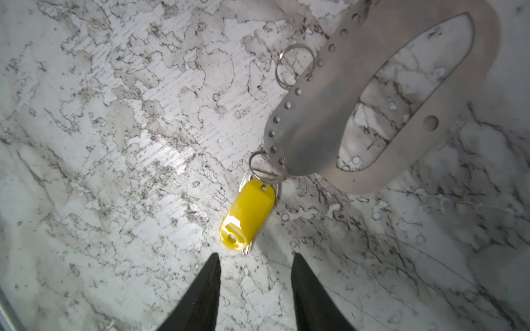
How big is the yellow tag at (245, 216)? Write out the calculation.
Actual size ≈ 4.5 cm
Edge pixels: (227, 246), (266, 184)
Size in pixels = √((266 - 227)² + (246 - 184)²) = 73 px
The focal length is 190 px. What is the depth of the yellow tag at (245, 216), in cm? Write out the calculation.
Depth = focal length · actual size / size in pixels = 190 · 4.5 / 73 = 11.7 cm
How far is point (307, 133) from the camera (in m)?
0.12
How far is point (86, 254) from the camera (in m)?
0.14
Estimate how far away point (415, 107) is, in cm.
10.9
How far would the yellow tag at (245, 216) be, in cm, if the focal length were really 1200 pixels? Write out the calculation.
Depth = focal length · actual size / size in pixels = 1200 · 4.5 / 73 = 74.0 cm
